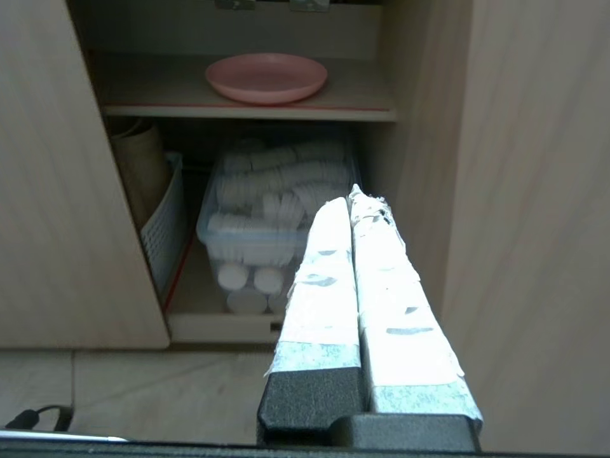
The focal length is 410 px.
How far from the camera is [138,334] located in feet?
2.611

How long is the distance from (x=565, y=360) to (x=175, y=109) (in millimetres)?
592

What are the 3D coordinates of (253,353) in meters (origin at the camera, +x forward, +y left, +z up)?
(0.866, 0.108, -0.263)

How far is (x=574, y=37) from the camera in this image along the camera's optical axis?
0.791 ft

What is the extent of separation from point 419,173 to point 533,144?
0.222 meters

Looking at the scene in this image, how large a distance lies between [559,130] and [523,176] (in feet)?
0.156

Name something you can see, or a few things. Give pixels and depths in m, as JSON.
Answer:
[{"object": "white slotted basket", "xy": [166, 232], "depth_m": 0.853}]

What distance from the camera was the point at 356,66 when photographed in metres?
0.797

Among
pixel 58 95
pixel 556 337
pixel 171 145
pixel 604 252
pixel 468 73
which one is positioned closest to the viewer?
pixel 604 252

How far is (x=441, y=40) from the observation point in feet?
1.384

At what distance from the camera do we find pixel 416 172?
521mm

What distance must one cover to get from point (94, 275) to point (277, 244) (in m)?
0.312

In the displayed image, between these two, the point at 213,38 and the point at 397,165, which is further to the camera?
the point at 213,38

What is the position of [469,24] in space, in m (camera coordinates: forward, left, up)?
(0.359, -0.146, 0.182)

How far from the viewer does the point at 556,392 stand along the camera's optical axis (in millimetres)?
283

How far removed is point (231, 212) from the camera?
30.59 inches

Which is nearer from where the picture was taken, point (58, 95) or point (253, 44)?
point (58, 95)

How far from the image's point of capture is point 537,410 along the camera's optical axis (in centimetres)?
30.5
